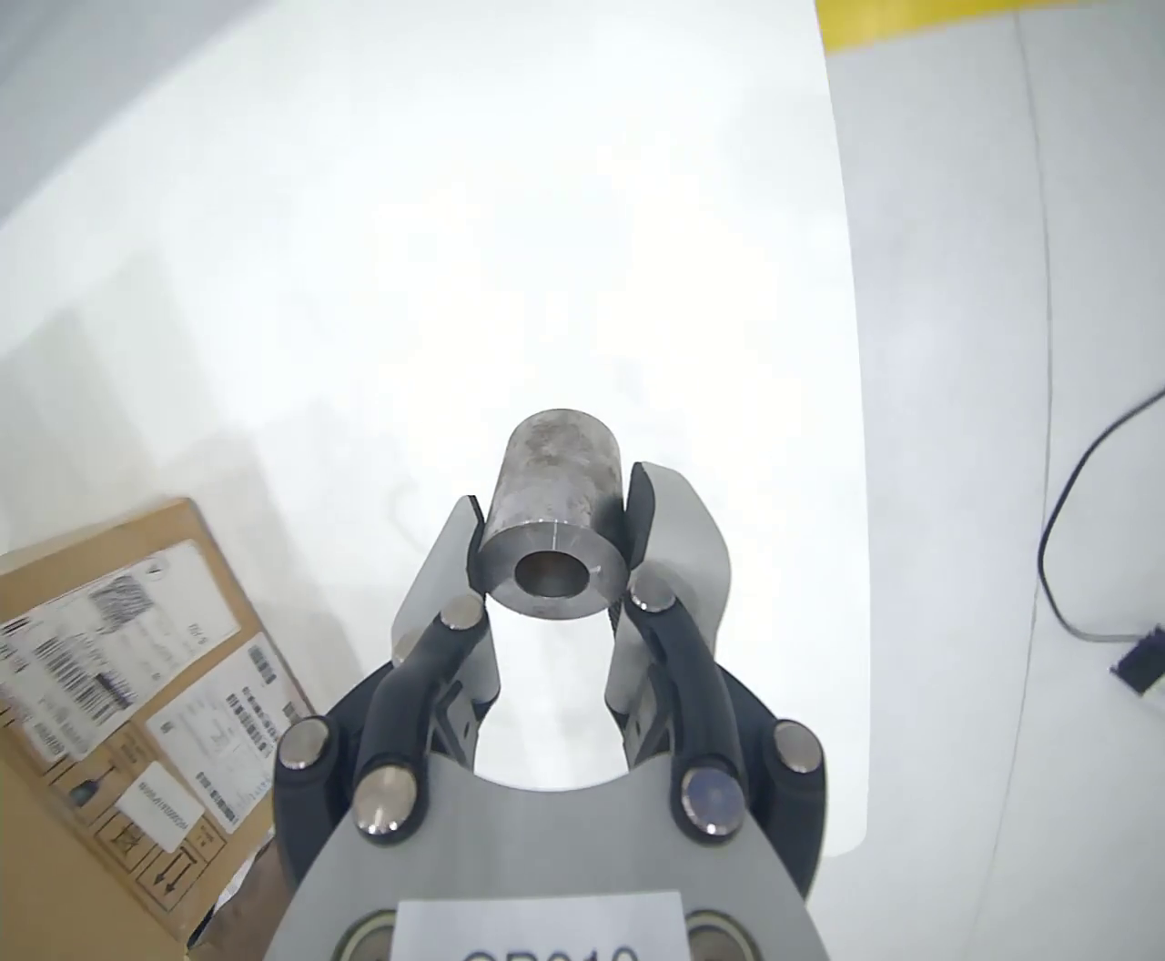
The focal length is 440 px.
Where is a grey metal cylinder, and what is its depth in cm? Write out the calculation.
Position in the image: (548, 559)
Opposite edges: (487, 518), (623, 511)
Span in pixels = √((623 - 487)² + (518 - 511)²) = 136 px
Real span ≈ 3.2 cm
Depth = focal length × real span / span in pixels = 440 × 3.2 / 136 = 10.4 cm
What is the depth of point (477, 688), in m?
0.085
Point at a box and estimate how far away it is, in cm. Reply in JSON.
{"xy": [147, 695], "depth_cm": 24.2}
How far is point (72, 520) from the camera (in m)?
0.322
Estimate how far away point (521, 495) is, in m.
0.105
